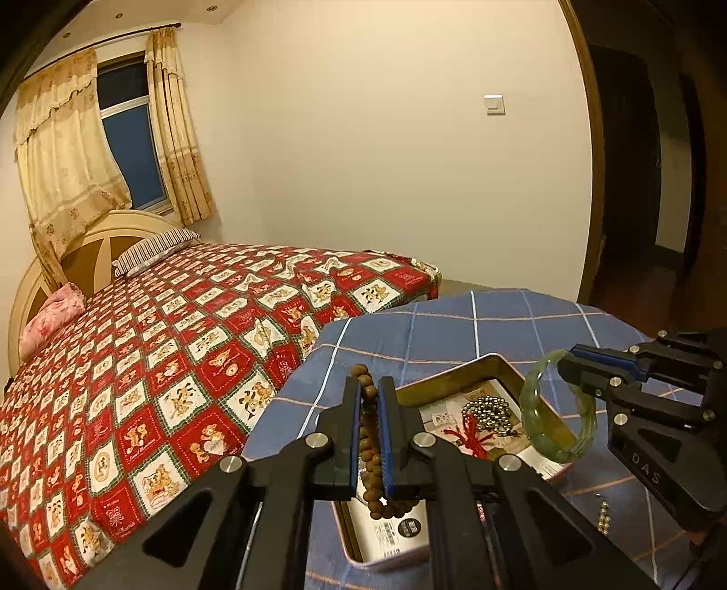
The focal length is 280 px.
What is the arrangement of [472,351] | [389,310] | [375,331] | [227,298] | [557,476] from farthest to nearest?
[227,298], [389,310], [375,331], [472,351], [557,476]

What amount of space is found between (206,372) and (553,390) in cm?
47.5

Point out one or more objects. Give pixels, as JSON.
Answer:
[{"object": "green jade bangle", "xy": [556, 420]}]

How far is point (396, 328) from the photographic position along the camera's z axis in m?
0.391

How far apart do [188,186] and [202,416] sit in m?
2.032

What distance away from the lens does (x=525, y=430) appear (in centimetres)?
13.2

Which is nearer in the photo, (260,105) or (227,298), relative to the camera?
(227,298)

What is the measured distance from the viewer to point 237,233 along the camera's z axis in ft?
7.127

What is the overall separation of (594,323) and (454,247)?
1.168m

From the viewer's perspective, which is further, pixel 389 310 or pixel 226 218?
pixel 226 218

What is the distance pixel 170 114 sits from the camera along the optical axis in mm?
1292

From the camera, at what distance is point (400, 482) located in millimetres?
64

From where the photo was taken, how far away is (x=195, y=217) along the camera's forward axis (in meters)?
1.745

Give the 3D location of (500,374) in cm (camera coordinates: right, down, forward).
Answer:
(14.9, 6.8, 27.8)

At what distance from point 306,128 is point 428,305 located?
1674 millimetres

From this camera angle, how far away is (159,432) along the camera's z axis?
28.4cm

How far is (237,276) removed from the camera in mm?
765

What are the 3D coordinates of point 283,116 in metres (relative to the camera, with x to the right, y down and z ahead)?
(-0.577, -1.372, 1.533)
